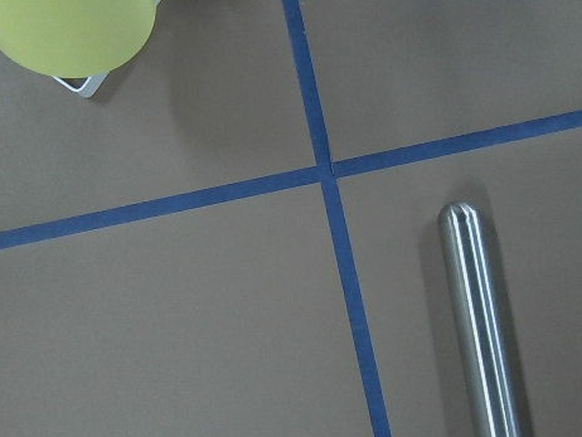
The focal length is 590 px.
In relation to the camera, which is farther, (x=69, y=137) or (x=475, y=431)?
(x=69, y=137)

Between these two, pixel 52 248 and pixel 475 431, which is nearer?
pixel 475 431

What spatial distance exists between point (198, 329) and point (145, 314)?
3.2 centimetres

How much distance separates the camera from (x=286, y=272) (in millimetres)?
344

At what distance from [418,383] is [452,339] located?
0.033 meters

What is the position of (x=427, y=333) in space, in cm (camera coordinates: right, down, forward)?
(8.0, 6.7, 33.9)

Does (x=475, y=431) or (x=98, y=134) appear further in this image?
(x=98, y=134)

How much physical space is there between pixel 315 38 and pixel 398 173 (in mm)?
94

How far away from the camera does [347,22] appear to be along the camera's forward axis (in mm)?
349

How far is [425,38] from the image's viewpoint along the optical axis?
34.6 cm

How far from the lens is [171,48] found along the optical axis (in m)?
0.353

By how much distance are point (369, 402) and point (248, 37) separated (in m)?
0.227

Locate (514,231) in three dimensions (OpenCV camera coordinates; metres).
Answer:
(0.131, 0.007, 0.338)

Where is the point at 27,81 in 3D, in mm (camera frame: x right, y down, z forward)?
(-156, -81, 357)

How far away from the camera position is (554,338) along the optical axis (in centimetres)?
33.4

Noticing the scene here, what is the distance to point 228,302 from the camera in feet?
1.132

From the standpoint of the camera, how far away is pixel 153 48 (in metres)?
0.354

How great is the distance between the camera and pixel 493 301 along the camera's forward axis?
0.324 metres

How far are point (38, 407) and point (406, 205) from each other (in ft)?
0.806

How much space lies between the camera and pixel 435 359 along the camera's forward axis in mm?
338

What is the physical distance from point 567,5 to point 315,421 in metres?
0.287
